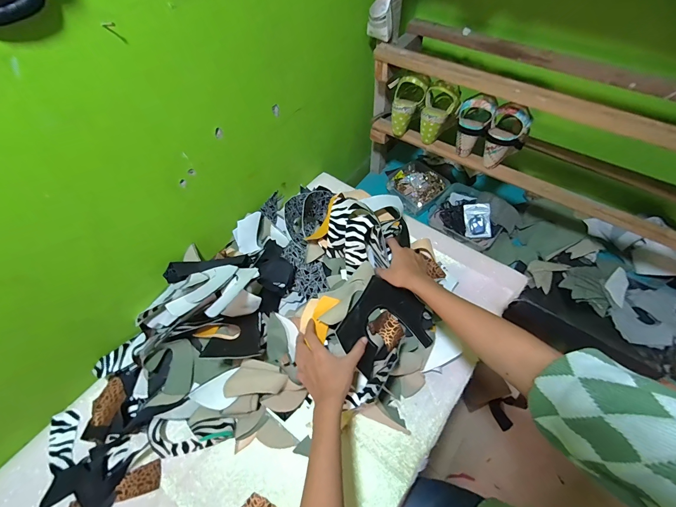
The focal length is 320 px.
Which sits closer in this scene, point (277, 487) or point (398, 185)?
point (277, 487)

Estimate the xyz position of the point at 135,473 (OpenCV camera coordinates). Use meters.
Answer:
(-0.358, 0.388, 0.564)

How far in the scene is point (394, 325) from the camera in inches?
23.21

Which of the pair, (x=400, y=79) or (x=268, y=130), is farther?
(x=400, y=79)

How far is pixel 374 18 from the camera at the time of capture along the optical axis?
0.73 m

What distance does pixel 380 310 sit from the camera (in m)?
0.62

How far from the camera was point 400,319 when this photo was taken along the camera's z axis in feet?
2.05

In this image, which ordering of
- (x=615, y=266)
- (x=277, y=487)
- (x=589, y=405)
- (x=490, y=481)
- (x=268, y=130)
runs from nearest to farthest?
1. (x=589, y=405)
2. (x=277, y=487)
3. (x=268, y=130)
4. (x=615, y=266)
5. (x=490, y=481)

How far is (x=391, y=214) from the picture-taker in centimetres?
76.7

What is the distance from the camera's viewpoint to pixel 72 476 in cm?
56.6

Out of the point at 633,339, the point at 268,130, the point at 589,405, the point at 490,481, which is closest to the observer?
the point at 589,405

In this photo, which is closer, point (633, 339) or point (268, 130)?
point (268, 130)

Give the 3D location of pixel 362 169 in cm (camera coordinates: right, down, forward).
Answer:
(8.8, -30.6, 116.2)

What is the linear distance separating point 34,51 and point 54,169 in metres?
0.14

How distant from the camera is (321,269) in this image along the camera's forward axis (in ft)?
2.24

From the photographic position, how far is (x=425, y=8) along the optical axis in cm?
93.6

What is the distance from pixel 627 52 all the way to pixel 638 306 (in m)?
0.62

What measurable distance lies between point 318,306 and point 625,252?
0.93 meters

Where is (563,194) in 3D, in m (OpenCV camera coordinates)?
(0.522, -0.136, 0.739)

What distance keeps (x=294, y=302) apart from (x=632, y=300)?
877mm

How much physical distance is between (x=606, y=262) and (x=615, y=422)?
0.84 meters

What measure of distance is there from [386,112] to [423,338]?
678mm

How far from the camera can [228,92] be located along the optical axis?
1.867ft
